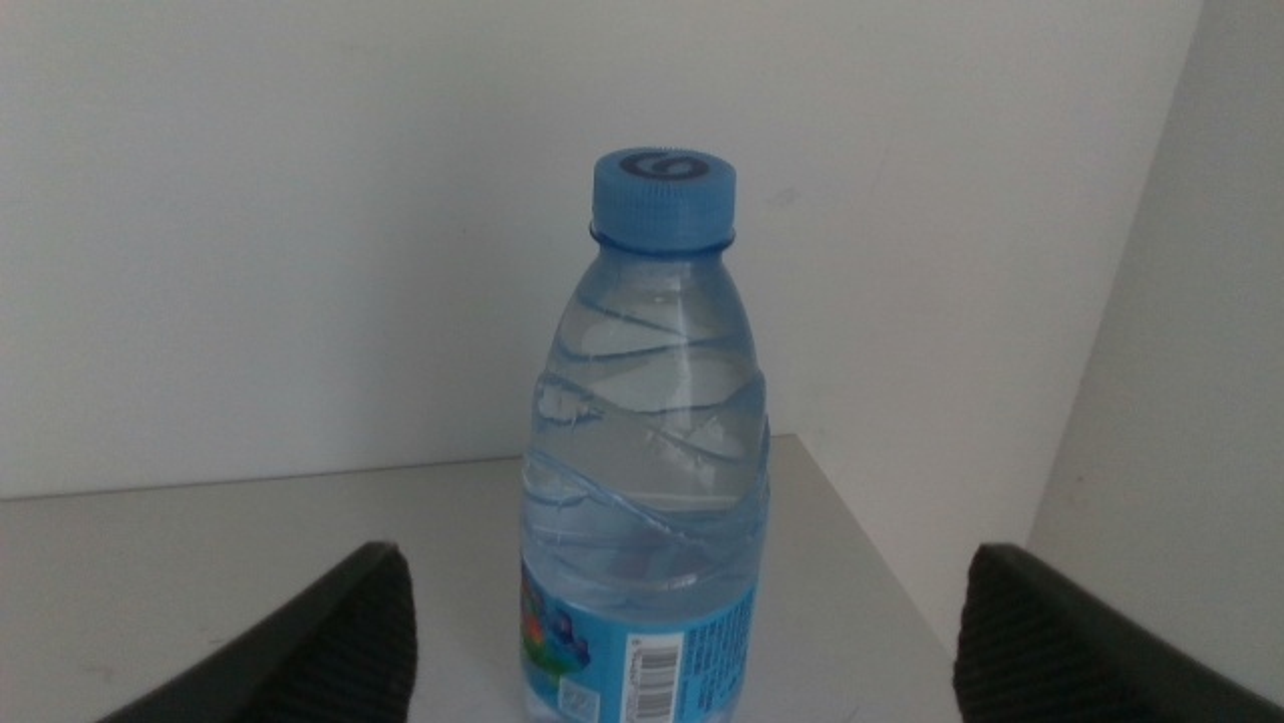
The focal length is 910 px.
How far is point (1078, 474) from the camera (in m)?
0.423
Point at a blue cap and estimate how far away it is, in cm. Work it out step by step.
Pixel: (667, 197)
Edge pixels: (592, 198), (734, 206)
Span in the image = sqrt((734 - 592)**2 + (206 - 198)**2) = 142 px
Actual span ~ 3.2 cm
Distance from the camera = focal length * actual span / span in the image = 910 * 3.2 / 142 = 20.5 cm
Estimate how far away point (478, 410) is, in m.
0.367
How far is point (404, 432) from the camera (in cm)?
36.5
